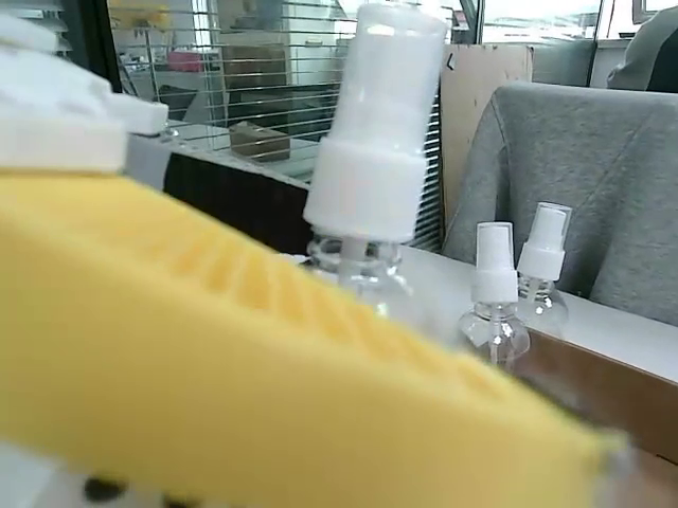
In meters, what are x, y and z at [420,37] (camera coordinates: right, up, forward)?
(0.016, 0.048, 0.105)

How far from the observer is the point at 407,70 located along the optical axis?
0.106 m

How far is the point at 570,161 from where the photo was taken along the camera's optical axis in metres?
0.463

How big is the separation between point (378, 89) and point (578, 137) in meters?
0.412

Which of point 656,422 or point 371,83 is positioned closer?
point 371,83

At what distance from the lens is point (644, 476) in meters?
0.276

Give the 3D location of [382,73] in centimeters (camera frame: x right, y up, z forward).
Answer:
(0.8, 4.0, 10.5)

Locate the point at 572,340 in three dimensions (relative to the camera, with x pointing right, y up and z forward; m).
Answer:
(0.190, -0.073, 0.406)

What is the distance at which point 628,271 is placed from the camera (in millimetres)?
445

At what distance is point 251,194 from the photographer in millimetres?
105

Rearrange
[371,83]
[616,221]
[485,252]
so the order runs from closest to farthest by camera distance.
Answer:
[371,83], [485,252], [616,221]

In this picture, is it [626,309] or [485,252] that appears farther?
[626,309]

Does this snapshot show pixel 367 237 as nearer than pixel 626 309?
Yes

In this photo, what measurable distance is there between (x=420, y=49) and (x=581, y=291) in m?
0.467

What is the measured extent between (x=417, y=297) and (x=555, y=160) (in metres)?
0.193

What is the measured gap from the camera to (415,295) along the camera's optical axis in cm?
48.7

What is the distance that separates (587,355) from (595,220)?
202 mm

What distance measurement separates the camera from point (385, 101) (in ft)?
0.349

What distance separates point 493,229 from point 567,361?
0.129 metres

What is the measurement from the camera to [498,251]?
246mm

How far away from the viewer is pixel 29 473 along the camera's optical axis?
292mm

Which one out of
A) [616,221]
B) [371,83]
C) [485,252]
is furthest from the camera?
[616,221]

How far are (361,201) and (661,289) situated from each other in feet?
1.398
